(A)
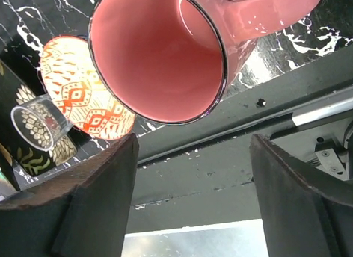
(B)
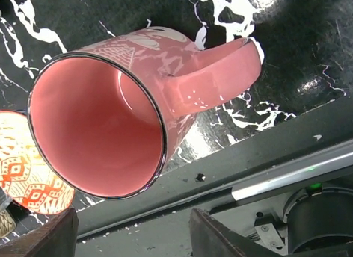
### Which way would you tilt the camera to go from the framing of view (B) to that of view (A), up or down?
Down.

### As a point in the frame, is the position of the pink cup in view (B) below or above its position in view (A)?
Below.

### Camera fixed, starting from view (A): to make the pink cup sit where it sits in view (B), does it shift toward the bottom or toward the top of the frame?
Toward the bottom.

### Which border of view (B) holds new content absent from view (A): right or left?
Right.

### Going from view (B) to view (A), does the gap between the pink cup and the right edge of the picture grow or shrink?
Shrink.

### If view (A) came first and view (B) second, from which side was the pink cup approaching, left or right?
Right.

